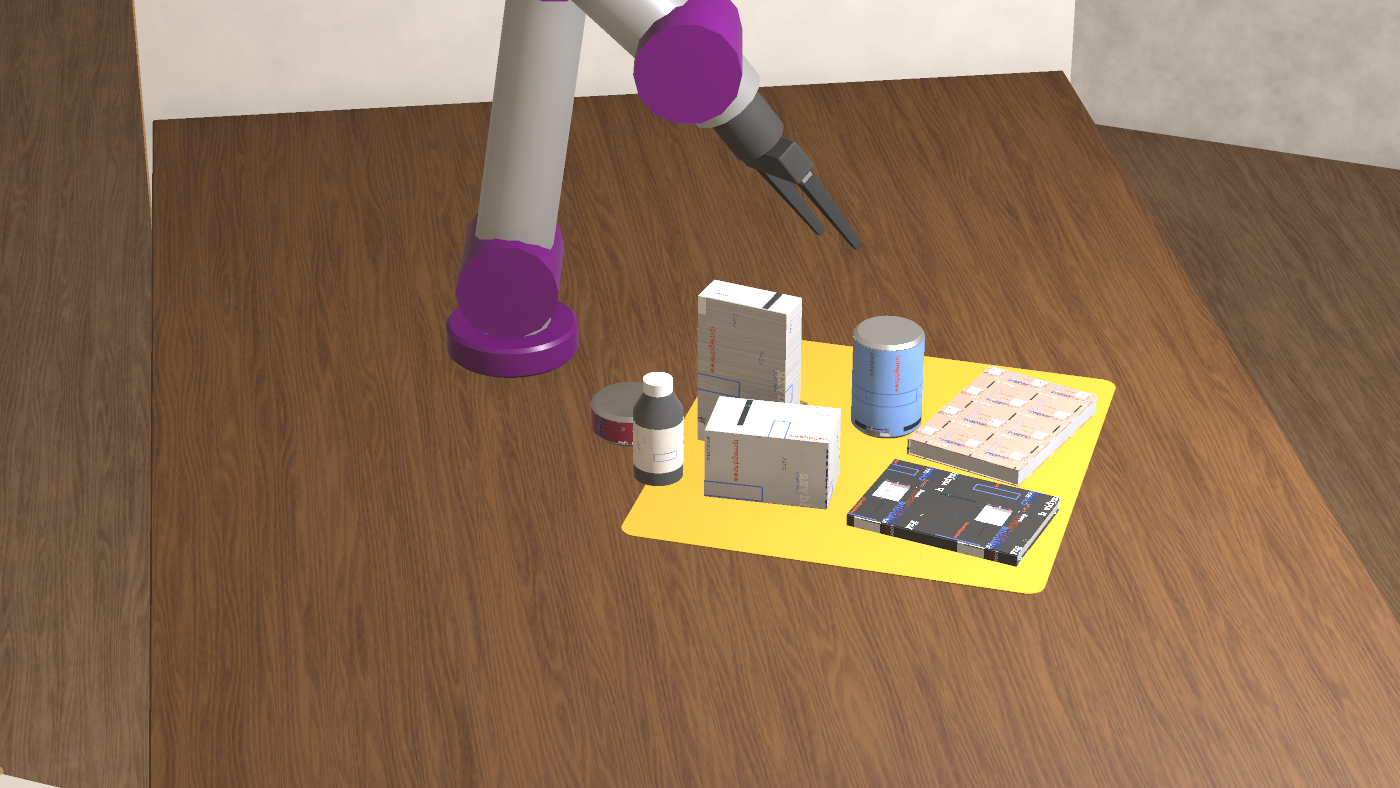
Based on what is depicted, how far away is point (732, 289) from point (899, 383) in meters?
0.201

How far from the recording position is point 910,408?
11.260 ft

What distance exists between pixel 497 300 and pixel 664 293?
0.906 ft

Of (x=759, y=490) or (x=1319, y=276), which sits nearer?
(x=759, y=490)

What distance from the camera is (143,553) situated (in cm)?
463.2

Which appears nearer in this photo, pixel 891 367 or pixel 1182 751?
pixel 1182 751

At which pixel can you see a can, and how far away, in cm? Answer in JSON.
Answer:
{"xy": [887, 377], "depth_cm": 340.5}

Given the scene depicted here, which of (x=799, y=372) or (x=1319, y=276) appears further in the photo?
(x=1319, y=276)

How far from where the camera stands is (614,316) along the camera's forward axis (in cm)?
369.0

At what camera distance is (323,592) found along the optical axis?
3.180m

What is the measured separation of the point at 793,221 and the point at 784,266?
0.395 ft

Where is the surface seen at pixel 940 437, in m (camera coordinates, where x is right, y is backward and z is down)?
(0.248, -3.409, 0.045)

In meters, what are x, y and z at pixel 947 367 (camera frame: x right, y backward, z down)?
(0.268, -3.583, -0.029)

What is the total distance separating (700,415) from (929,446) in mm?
239

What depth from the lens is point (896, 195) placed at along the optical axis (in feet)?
13.027

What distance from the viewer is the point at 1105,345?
363.2cm

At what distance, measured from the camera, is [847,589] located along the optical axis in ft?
10.457

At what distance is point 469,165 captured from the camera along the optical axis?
4043 mm

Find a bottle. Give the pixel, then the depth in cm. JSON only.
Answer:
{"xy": [658, 432], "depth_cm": 332.7}
